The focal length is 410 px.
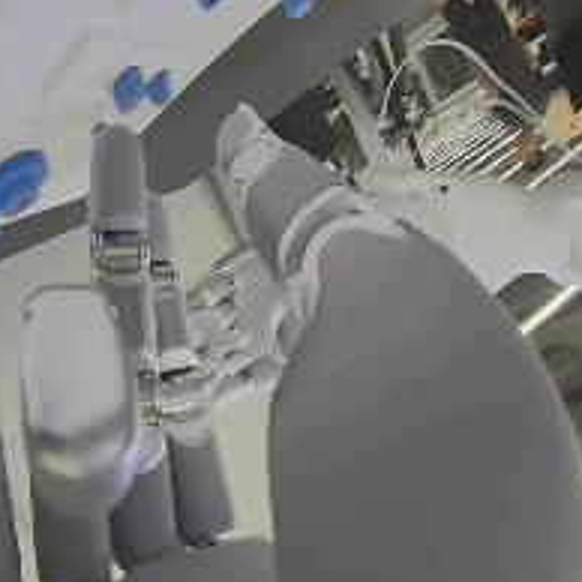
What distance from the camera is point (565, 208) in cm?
40.8

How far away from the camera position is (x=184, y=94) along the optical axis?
0.369 meters

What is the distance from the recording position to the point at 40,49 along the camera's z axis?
16.9 cm

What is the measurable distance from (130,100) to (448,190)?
29.2 cm

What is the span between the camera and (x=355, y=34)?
547 millimetres

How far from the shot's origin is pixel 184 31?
251 mm

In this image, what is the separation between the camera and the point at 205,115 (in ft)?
1.551

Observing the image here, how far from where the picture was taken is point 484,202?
385mm

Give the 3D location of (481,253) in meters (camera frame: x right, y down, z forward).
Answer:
(0.193, -0.031, 0.387)

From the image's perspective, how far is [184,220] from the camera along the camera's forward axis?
1.343 m

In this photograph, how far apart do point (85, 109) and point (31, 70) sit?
7.9cm

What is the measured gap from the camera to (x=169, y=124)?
42.0 centimetres

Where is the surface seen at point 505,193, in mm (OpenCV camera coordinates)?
(227, -82, 393)

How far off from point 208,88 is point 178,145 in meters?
0.135

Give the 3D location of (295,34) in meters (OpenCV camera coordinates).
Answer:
(0.009, -0.223, 0.408)
